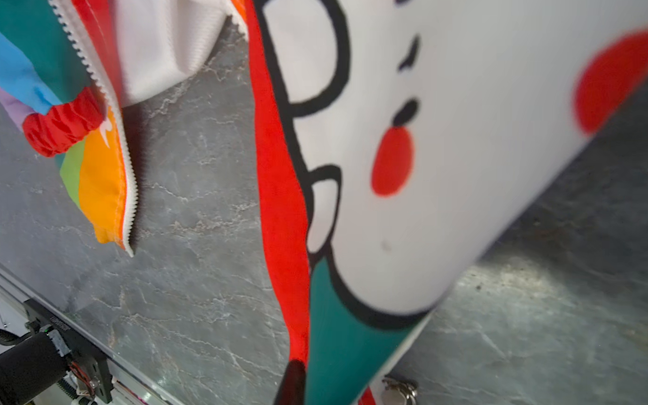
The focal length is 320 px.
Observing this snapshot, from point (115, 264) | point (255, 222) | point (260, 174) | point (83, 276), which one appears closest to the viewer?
point (260, 174)

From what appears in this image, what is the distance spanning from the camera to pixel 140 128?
7.55 inches

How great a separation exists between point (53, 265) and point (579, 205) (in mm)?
462

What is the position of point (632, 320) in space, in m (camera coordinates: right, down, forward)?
(0.094, 0.034, 0.103)

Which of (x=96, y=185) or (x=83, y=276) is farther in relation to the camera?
(x=83, y=276)

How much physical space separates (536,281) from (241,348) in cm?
17.3

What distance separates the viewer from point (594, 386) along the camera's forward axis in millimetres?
113

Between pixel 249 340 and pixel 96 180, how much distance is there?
14.8 centimetres

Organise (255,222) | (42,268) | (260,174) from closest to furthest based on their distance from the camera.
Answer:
(260,174) → (255,222) → (42,268)

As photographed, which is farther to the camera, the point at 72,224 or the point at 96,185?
the point at 72,224

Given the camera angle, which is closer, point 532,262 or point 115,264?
point 532,262

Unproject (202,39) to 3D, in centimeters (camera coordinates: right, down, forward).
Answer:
(-5.3, -6.7, 13.4)

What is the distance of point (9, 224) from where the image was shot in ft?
1.269

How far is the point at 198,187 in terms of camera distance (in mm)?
181

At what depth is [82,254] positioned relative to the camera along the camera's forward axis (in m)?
0.296

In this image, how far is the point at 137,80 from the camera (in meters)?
0.156

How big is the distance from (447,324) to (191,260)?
0.157 m

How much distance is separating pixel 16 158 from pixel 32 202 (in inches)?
1.76

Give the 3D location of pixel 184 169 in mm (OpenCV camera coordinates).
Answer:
(-83, -18, 183)

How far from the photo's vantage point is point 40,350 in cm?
36.0

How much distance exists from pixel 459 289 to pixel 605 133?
0.065 m

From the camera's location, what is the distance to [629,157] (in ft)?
0.300

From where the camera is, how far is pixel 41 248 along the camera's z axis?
0.352 metres
